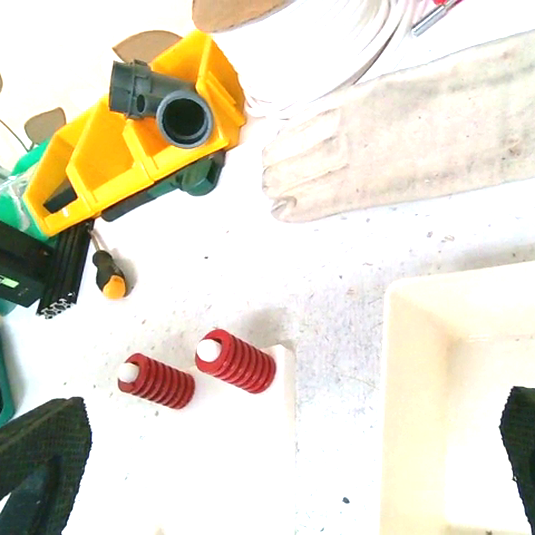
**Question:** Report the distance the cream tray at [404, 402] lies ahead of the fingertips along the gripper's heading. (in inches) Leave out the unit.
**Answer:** 3.3

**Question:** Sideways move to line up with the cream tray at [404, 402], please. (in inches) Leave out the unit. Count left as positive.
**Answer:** -2.2

